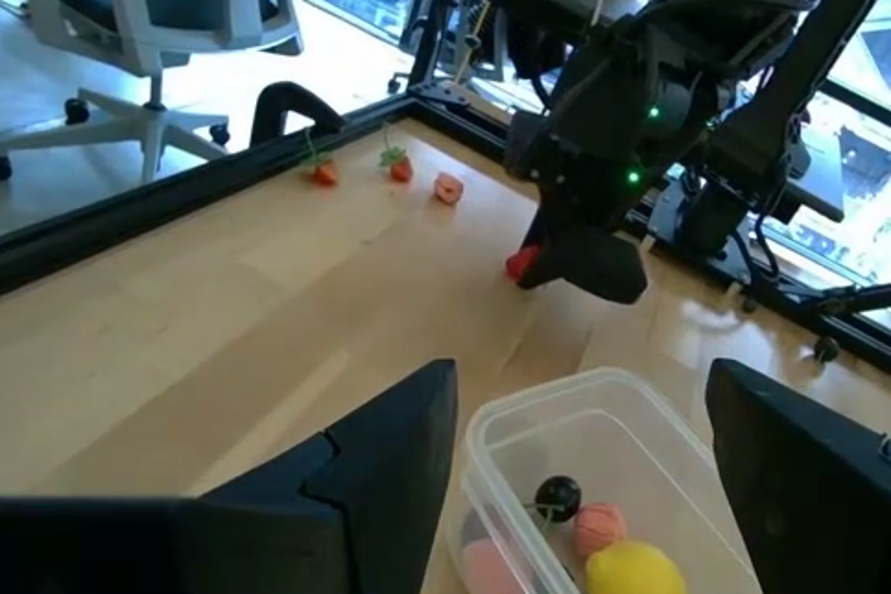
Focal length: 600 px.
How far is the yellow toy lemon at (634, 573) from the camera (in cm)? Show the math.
True size ≈ 4.5 cm
Edge pixels: (587, 573), (681, 573)
Apparent size = 681 - 587 = 94 px
Distance = focal length * true size / apparent size = 600 * 4.5 / 94 = 28.7 cm
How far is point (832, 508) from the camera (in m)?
0.069
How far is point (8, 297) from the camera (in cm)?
31.4
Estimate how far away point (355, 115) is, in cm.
60.7
